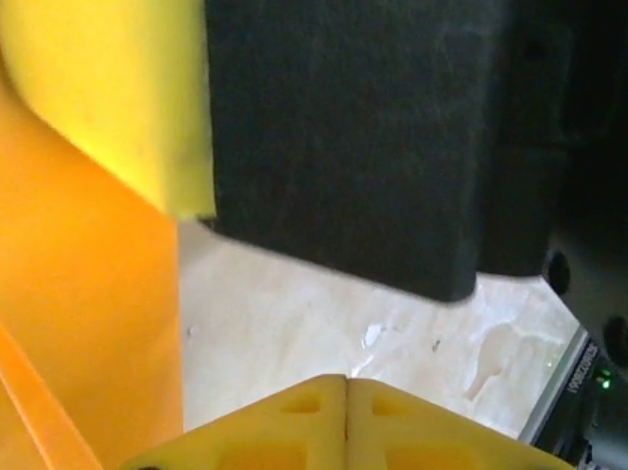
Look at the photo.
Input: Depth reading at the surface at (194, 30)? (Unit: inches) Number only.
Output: 2.3
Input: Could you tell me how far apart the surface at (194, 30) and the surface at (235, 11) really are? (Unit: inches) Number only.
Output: 0.2
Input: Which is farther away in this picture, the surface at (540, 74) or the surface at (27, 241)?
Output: surface at (27, 241)
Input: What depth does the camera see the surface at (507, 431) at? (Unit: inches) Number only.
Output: 11.3
